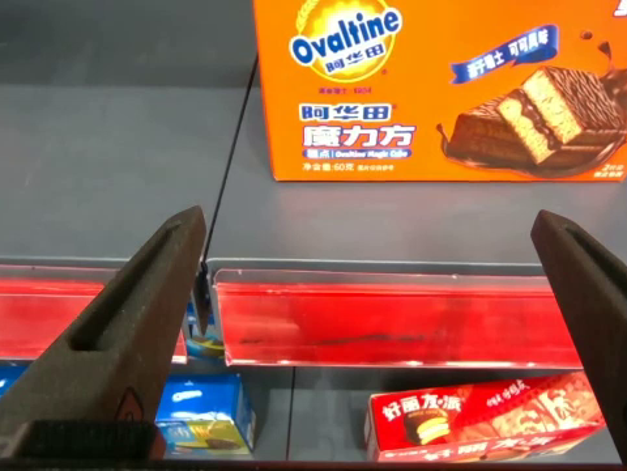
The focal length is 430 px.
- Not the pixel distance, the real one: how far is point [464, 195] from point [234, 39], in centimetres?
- 20.0 centimetres.
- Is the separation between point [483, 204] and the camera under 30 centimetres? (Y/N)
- Y.
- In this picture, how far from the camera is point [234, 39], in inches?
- 12.0 inches.
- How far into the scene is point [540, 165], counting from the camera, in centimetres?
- 20.6 centimetres.
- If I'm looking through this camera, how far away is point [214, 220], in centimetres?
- 20.9 centimetres.
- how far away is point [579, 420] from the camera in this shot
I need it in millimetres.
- 426 millimetres.
